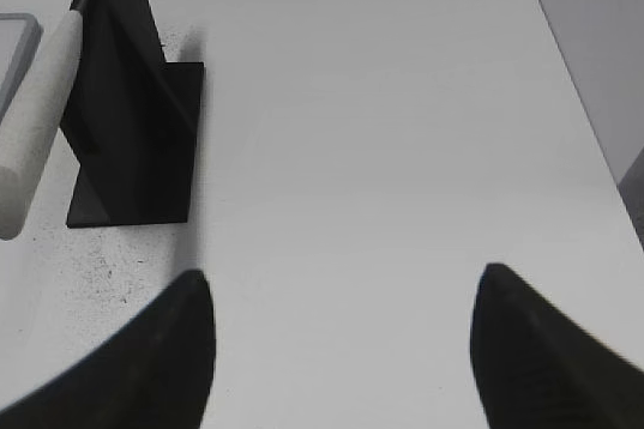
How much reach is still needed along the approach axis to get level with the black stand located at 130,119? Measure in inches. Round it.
It's 10 inches.

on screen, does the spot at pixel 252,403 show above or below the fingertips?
The spot at pixel 252,403 appears below the fingertips in the photo.

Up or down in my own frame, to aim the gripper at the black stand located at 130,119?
Move the gripper down.

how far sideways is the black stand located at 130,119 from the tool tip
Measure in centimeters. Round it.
Maybe 13 centimeters to the left.

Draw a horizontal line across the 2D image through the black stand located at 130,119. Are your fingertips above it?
No.

